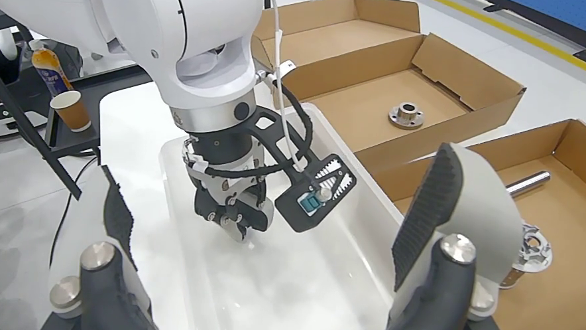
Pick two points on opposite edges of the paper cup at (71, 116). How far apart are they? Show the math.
Real span ≈ 11.7 cm
Opposite edges: (62, 92), (77, 131)
Span in the image = √((77 − 62)² + (131 − 92)²) = 42 px
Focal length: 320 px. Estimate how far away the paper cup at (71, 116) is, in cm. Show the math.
Depth = focal length × real span ÷ span in the image = 320 × 11.7 ÷ 42 = 89.1 cm
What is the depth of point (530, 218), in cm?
35.8
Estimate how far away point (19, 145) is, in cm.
135.7
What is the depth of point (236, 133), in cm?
27.5
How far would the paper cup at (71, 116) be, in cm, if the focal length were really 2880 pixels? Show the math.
Depth = focal length × real span ÷ span in the image = 2880 × 11.7 ÷ 42 = 802.3 cm
